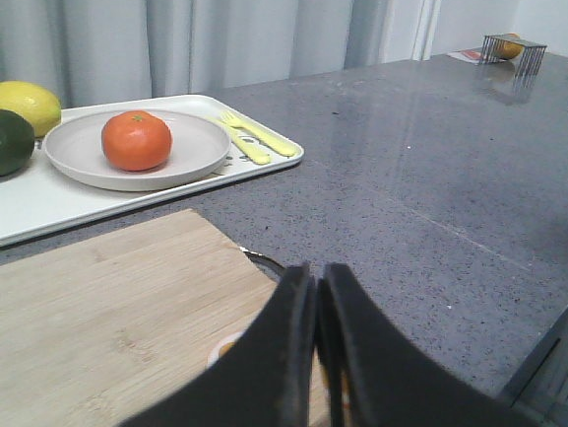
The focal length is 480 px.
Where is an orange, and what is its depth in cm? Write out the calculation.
Location: (136, 139)
Endpoints: (136, 110), (136, 170)
Apparent size = 170 - 110 = 60 px
Actual size ≈ 6.5 cm
Distance = focal length * actual size / apparent size = 480 * 6.5 / 60 = 52.0 cm
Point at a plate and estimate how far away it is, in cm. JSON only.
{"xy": [200, 149], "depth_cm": 61.2}
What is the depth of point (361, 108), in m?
0.846
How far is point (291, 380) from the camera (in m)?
0.070
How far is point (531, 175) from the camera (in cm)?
66.6
